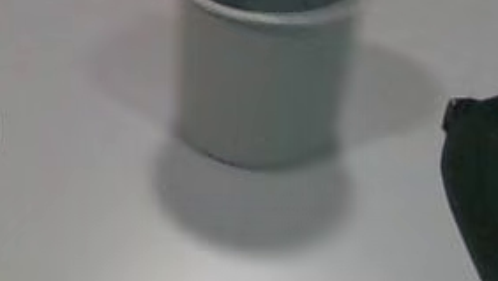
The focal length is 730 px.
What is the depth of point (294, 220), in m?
0.29
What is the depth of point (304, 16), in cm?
27.5
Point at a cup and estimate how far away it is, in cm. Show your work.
Location: (267, 52)
Endpoints: (180, 51), (350, 56)
Span in the image = √((350 − 180)² + (56 − 51)²) = 170 px
True span ≈ 7.0 cm
Distance from the camera = focal length × true span ÷ span in the image = 730 × 7.0 ÷ 170 = 30.1 cm
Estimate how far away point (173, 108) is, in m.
0.35
